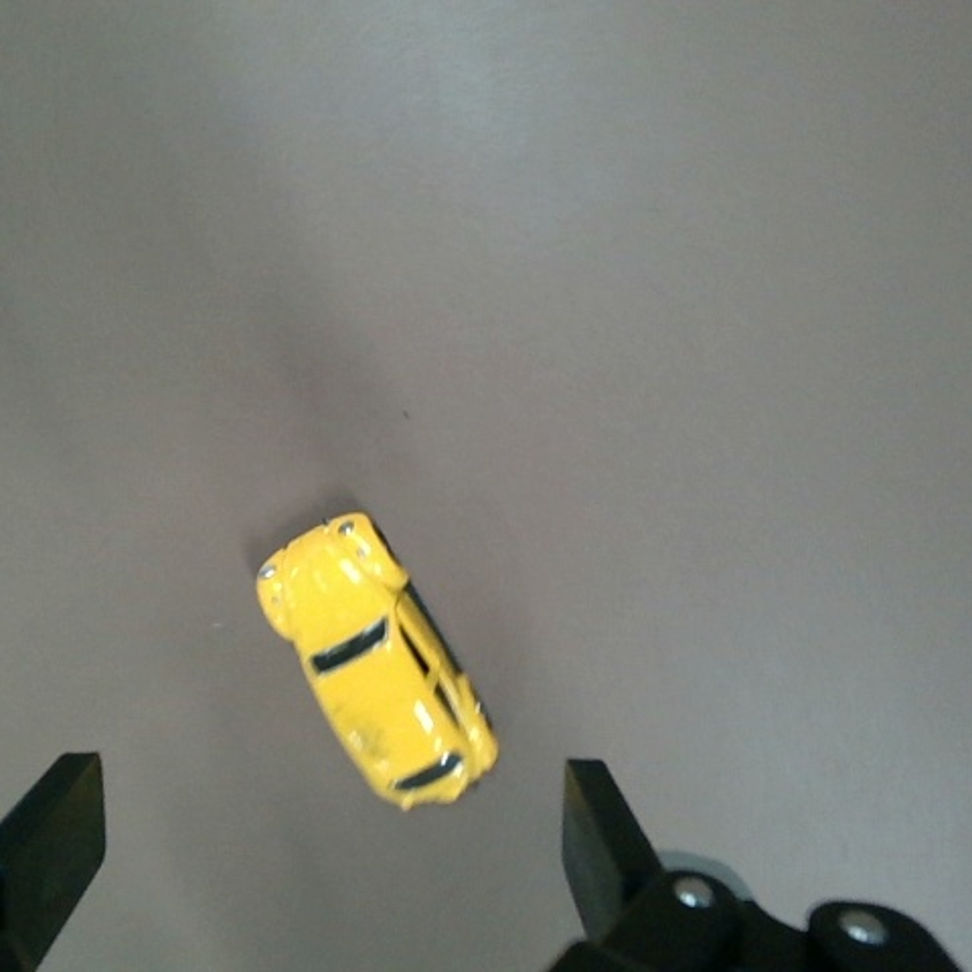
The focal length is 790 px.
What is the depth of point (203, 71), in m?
0.259
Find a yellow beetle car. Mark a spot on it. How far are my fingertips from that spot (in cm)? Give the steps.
Where the fingertips would meet: pixel (340, 774), depth ≈ 16.4 cm
Yellow beetle car: pixel (389, 683), depth ≈ 24.5 cm
Forward = object depth - fingertip depth = 24.5 - 16.4 = 8.1 cm
Right of the fingertips ≈ 1.0 cm
Down from the fingertips ≈ 0.1 cm
Straight-line distance = sqrt(forward^2 + right^2 + down^2) = sqrt(8.1^2 + 1.0^2 + 0.1^2) = 8.2 cm
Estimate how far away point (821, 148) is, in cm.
24.4
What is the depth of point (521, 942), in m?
0.285
